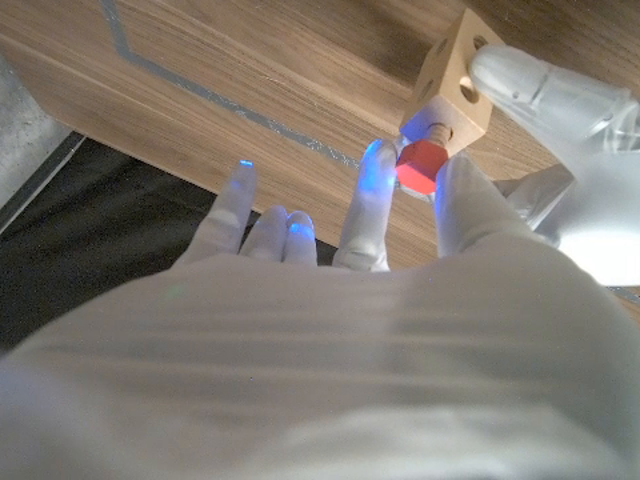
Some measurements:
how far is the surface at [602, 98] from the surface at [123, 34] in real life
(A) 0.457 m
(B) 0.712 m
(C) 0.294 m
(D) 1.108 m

A

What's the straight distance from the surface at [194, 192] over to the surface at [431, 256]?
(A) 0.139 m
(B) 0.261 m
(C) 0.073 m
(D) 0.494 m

D

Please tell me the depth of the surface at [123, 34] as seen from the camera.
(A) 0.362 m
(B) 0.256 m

A

